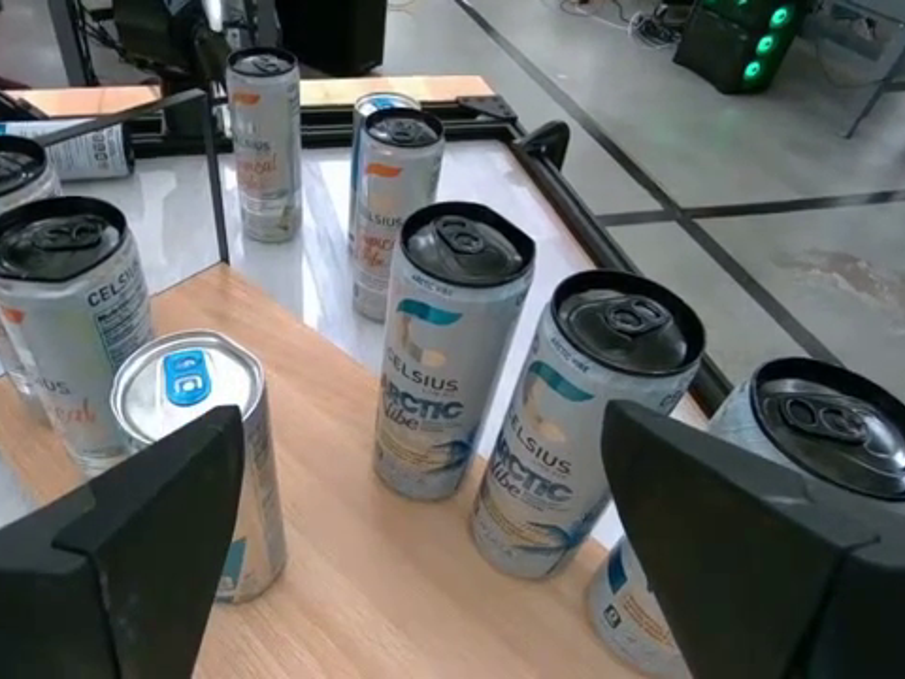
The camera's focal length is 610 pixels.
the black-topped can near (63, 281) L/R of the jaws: Left
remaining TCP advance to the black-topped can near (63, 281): 11.3 centimetres
